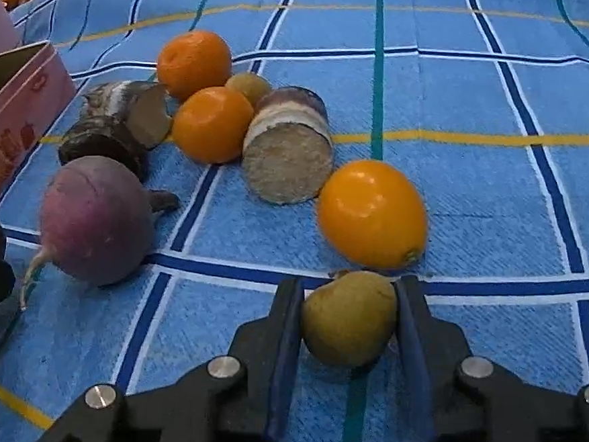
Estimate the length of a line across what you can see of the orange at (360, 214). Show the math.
Physical size: about 3.7 cm
Edge pixels: (317, 214), (426, 214)
Apparent size = 426 - 317 = 109 px
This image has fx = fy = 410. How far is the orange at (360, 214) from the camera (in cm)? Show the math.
Distance = focal length * physical size / apparent size = 410 * 3.7 / 109 = 13.9 cm
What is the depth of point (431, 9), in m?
0.295
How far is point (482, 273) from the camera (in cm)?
13.9
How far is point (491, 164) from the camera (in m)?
0.175
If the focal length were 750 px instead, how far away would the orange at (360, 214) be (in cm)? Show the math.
Distance = focal length * physical size / apparent size = 750 * 3.7 / 109 = 25.5 cm
